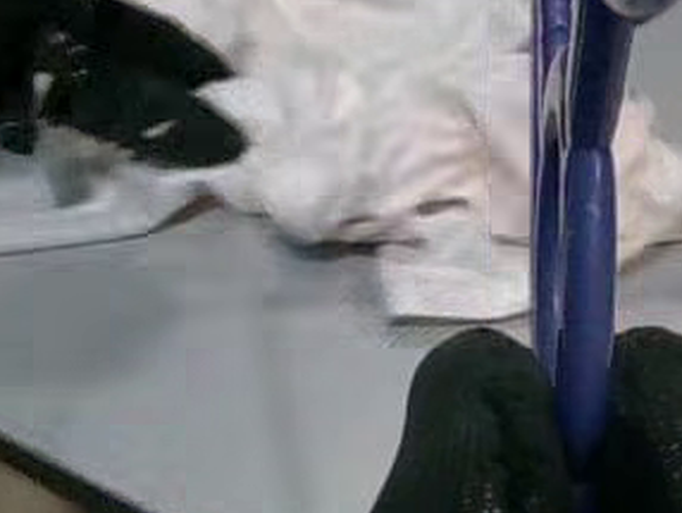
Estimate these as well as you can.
The camera sees the surface at <280, 122> at a depth of 383 millimeters.
Looking through the camera, the surface at <218, 63> is about 397 millimeters away.
Between the surface at <349, 29> and the surface at <335, 134>, the object deeper in the scene is the surface at <349, 29>.
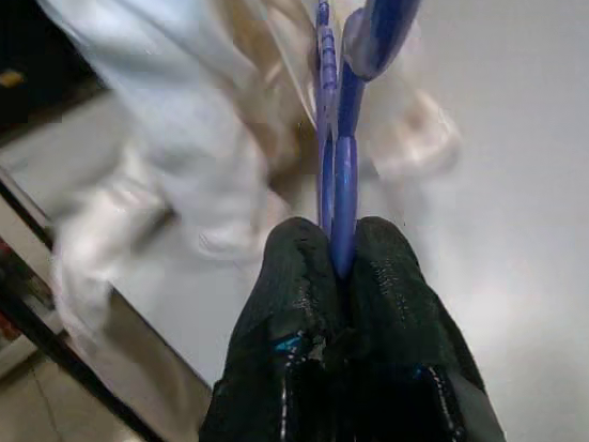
The camera sees the garment at pixel <196, 112> at a depth of 218 millimeters.
Looking through the camera, the surface at <128, 57> is about 193 millimeters away.
Between the surface at <295, 314> and the surface at <447, 161>, the object deeper in the scene is the surface at <447, 161>.
